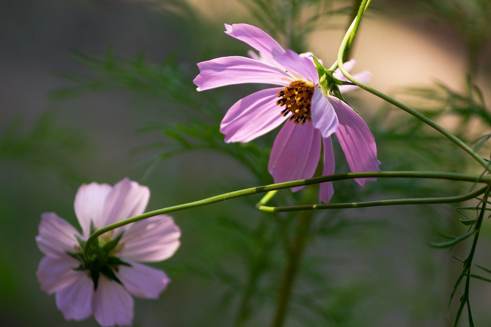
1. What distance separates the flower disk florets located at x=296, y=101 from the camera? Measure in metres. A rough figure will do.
The depth is 0.21 m.
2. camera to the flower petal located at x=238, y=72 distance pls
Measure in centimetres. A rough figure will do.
19 cm, roughly.
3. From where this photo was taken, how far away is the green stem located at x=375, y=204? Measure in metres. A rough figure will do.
Its depth is about 0.17 m.
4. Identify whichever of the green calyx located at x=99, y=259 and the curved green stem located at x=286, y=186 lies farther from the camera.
The green calyx.
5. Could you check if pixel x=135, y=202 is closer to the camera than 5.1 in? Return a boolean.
false
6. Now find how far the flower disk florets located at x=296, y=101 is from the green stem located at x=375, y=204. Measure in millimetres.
Looks like 60 mm.
